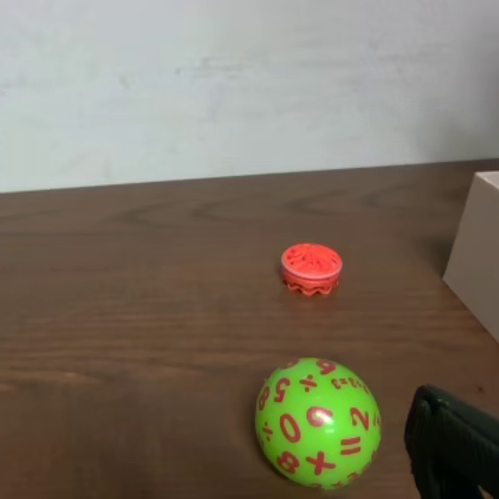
1. my fingertips and the green ball: how far apart? Use mm. A rough figure will do. Digits only.
142
2. Quick one: is the orange disc leftward of the tool tip?
No
3. Can you tell how far the orange disc is from the camera? Use mm. A rough figure will do. Digits only.
391
